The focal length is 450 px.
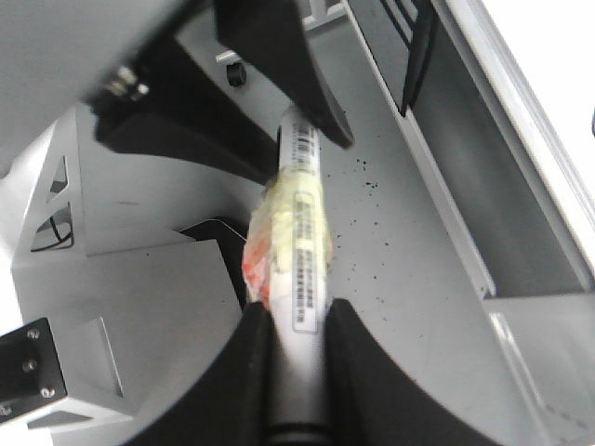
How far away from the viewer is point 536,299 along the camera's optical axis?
464 mm

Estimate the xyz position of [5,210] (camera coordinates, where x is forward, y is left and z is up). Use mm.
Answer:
(492, 317, 3)

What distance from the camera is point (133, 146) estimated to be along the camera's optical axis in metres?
0.135

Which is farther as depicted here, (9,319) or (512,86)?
(9,319)

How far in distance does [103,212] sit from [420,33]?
0.973m

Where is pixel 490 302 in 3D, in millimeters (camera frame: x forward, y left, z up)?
(629, -260, -123)

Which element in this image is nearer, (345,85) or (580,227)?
(580,227)

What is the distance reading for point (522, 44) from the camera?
0.912 ft

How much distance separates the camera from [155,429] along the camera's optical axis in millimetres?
65

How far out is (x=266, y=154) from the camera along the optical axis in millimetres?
165

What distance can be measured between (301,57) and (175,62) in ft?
0.151

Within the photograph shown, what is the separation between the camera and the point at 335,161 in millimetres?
1136

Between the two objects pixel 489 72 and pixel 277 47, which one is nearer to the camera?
pixel 277 47

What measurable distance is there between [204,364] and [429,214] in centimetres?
62.8

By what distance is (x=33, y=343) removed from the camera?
1.237 ft

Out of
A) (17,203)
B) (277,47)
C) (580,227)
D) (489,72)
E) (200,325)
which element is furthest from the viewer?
(200,325)

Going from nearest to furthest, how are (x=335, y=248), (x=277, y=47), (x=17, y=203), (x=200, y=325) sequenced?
(x=277, y=47), (x=17, y=203), (x=200, y=325), (x=335, y=248)

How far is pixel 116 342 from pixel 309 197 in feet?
1.764

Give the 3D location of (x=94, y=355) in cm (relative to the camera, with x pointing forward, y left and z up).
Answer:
(53.5, 24.1, -16.6)

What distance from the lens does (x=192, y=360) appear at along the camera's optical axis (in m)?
0.704

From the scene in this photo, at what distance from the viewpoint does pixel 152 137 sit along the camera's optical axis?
134 mm

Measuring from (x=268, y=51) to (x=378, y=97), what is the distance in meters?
1.076

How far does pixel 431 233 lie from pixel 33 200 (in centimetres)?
83.8
